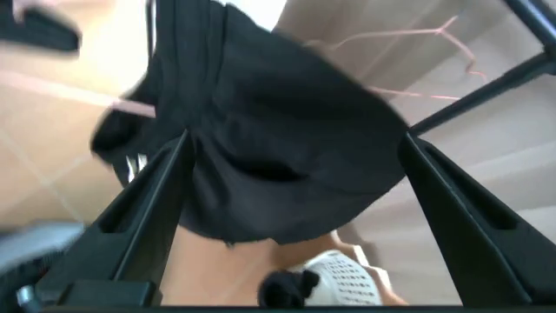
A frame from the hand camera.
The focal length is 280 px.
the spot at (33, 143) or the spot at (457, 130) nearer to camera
spot at (457, 130)
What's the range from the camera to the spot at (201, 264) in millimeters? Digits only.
1185
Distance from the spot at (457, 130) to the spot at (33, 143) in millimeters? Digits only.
1453
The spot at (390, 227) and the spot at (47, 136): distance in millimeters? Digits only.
1405
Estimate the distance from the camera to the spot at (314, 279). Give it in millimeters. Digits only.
1232
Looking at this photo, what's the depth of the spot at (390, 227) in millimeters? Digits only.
1062
